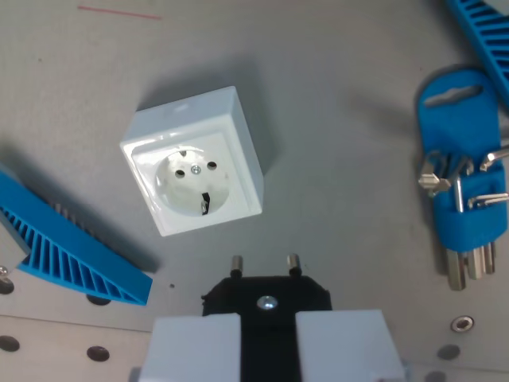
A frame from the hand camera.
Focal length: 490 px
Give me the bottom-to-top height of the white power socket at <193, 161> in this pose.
0.052m
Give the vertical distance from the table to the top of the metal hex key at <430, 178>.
0.053m
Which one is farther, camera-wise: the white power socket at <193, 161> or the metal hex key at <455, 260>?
the metal hex key
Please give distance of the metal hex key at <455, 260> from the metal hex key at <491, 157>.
0.074m
